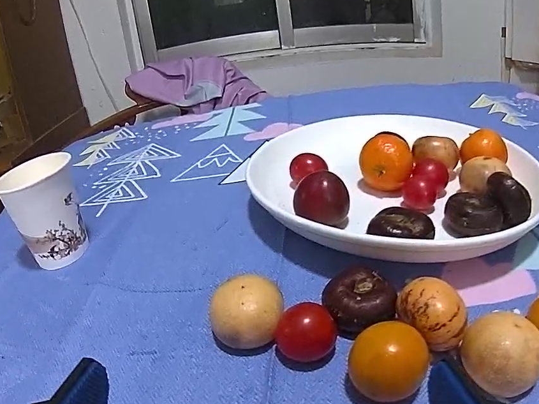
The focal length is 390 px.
Suppose someone insists the paper cup is not closer to the camera than the red tomato located at [307, 331]. Are they wrong or right?
Answer:
right
From the camera's spot, on which side of the pale yellow fruit located at [246, 311] should I tell someone to look for the paper cup, left or right?
Answer:
left
If the pale yellow fruit located at [246, 311] is nudged a bit to the right in the camera view, does the horizontal gap between it and the dark chestnut shrink?
Answer:
yes
If the paper cup is to end up where the speckled fruit located at [431, 312] is now, must it go left or right in the camera view?
Answer:
right
Would the right arm have the shorter reach to the dark chestnut, if arms stood at the photo's left and right edges?
Answer:
yes
If you swept your gaze across the photo from one side edge to the other, which edge, right or left, should you start from to reach the white plate located at [401, 251] as late as possible?
Answer:
left
